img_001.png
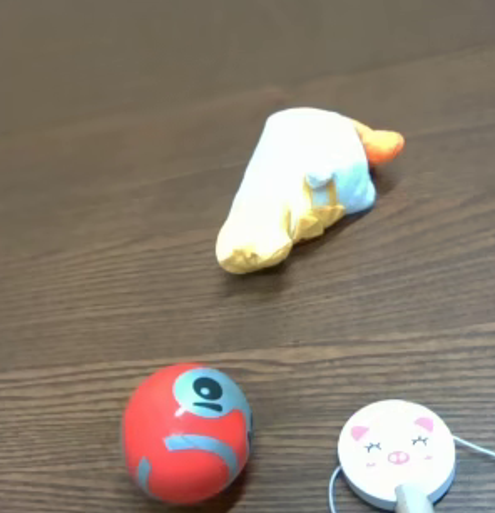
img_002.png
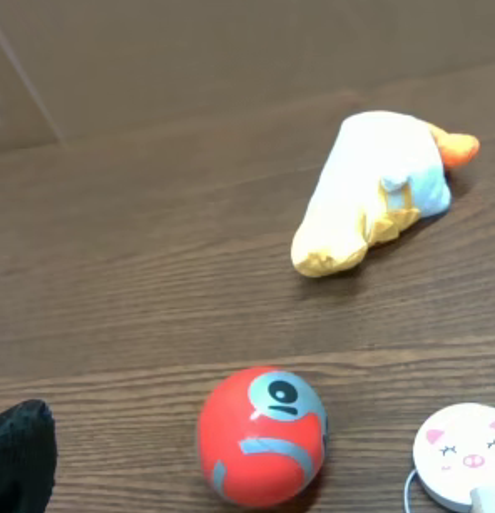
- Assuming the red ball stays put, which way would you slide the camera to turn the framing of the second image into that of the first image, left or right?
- Right
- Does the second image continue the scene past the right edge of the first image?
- No
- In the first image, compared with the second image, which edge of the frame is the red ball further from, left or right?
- Right
